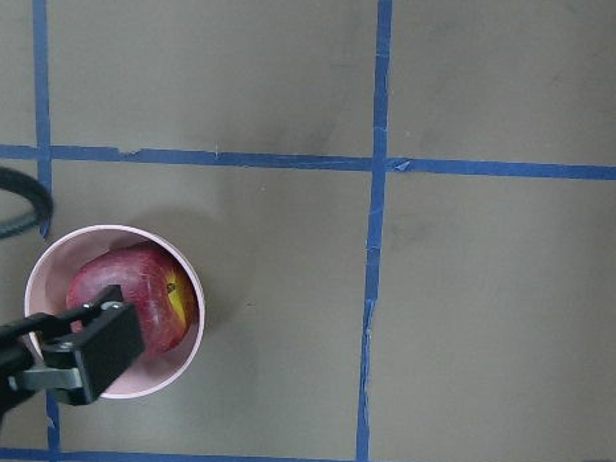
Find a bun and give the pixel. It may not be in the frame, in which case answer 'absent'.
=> absent
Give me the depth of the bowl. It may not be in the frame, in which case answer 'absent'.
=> Around 41.9 centimeters
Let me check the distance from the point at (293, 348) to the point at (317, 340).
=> Around 1.9 centimeters
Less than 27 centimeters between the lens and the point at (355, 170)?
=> No
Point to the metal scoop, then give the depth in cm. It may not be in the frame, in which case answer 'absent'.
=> absent
